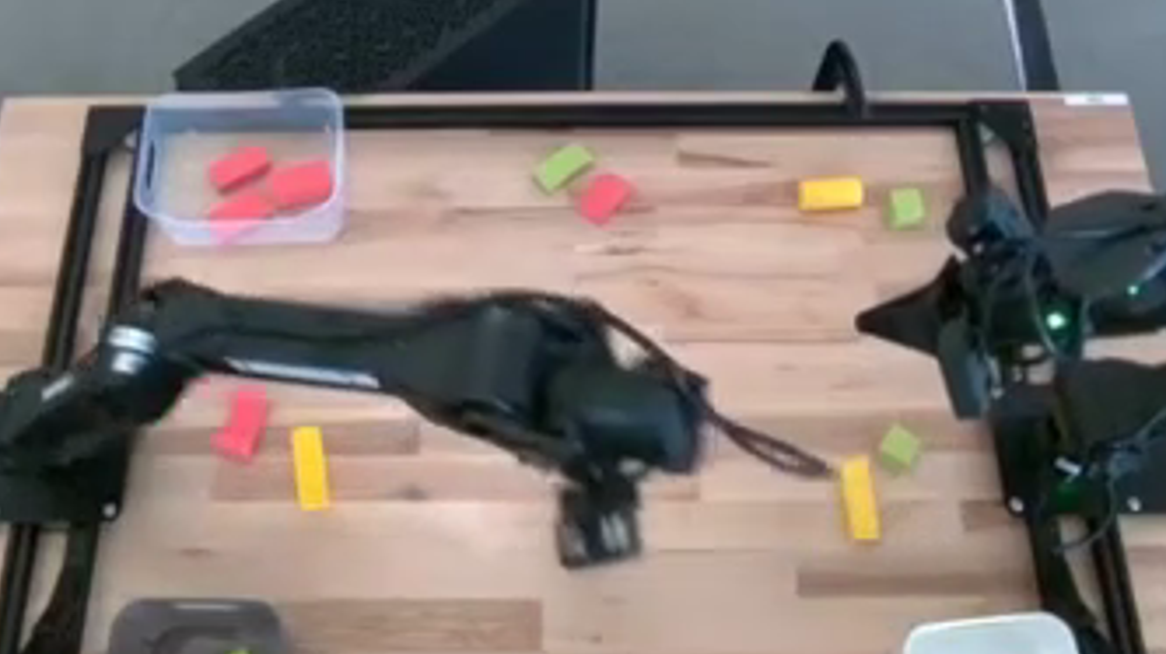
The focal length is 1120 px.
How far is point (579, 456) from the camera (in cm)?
71.9
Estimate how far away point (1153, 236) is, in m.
0.610
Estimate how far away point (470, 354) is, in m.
0.610
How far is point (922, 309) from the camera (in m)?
0.750
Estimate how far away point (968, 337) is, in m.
0.678
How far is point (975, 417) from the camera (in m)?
0.689
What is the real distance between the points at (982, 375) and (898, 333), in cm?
10.3
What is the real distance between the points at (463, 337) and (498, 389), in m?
0.037
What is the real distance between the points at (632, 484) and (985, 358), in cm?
24.7
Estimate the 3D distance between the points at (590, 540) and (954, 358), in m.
0.259
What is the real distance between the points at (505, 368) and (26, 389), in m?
0.494
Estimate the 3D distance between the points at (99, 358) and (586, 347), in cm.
31.2
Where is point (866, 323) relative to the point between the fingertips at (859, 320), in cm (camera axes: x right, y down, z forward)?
0.2, 0.2, -1.0
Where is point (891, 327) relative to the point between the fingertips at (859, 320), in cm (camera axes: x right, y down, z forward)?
1.5, 0.4, -2.4
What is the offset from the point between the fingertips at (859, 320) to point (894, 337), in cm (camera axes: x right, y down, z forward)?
1.9, 1.1, -2.0
